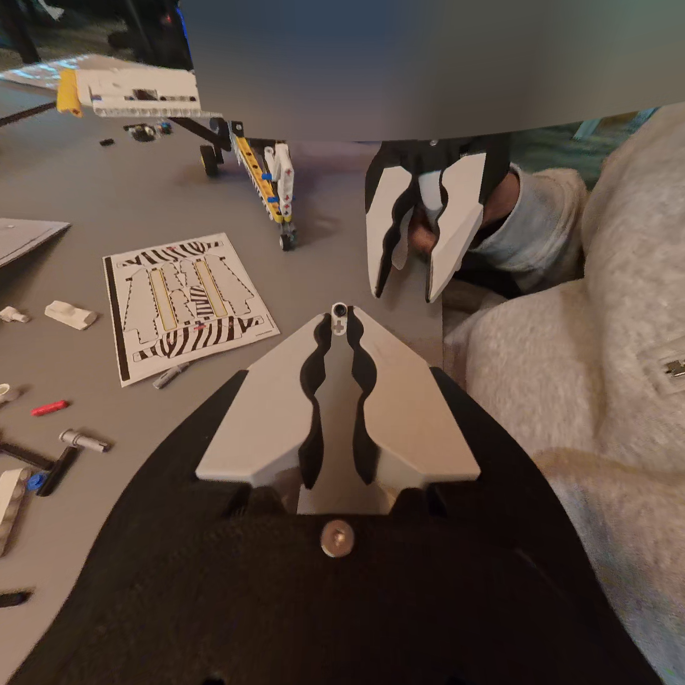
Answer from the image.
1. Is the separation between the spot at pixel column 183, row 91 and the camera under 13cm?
nope
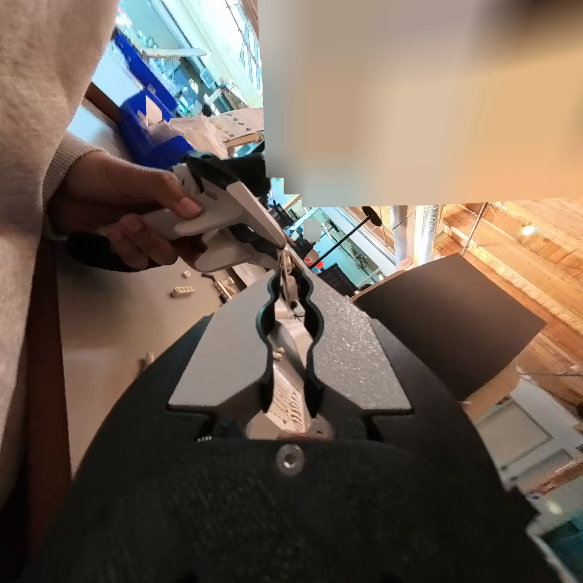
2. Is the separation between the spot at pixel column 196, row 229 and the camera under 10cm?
nope
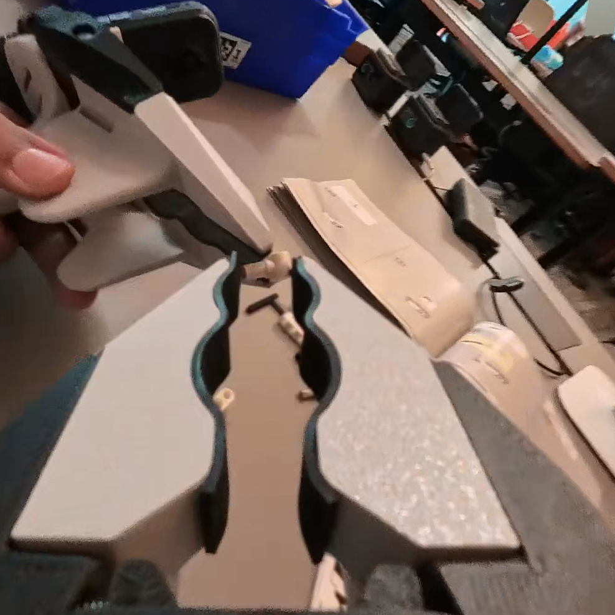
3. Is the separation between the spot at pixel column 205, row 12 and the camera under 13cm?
nope
